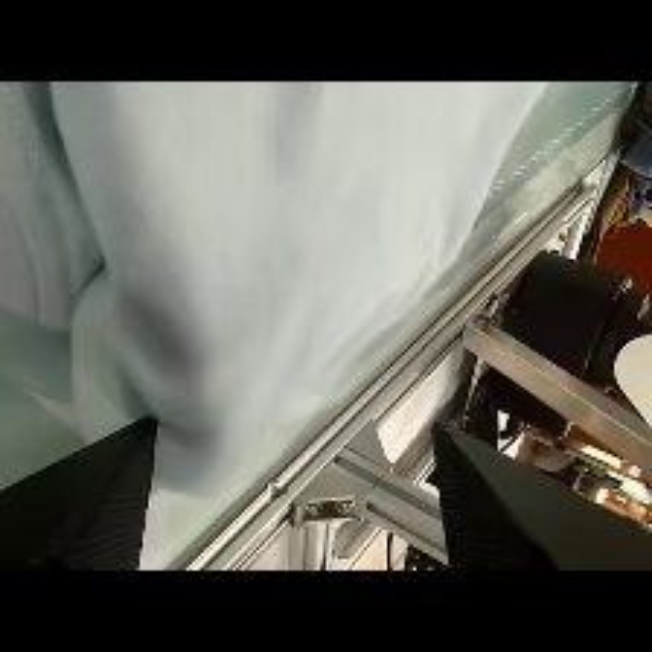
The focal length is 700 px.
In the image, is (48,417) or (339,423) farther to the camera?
(339,423)

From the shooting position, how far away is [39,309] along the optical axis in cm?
18.9

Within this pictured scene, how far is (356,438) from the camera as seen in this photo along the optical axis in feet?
1.250

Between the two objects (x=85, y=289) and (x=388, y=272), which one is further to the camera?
(x=388, y=272)

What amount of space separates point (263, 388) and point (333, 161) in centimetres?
10.1

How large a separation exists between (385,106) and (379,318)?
12.2cm

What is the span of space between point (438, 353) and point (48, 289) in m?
0.317

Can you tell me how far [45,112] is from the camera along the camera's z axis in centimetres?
17.0

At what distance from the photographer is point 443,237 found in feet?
1.393

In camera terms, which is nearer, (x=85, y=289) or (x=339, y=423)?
(x=85, y=289)

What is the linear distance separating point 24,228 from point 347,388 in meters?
0.233

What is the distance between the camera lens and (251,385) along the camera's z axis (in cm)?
29.3

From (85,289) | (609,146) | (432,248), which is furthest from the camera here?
(609,146)

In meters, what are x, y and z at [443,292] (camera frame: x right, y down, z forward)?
(0.092, -0.030, 0.462)

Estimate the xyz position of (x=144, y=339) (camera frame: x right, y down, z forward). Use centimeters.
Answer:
(-5.2, 0.1, 22.7)

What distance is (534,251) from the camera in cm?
57.4

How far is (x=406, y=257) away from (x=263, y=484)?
146 millimetres

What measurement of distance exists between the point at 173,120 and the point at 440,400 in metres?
0.381

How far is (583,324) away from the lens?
54.1 cm

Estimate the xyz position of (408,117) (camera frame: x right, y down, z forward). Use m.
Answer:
(0.050, -0.104, 0.330)

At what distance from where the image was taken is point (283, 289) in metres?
0.289

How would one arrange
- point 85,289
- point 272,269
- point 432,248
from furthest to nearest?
point 432,248 > point 272,269 > point 85,289

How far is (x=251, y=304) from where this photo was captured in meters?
0.273
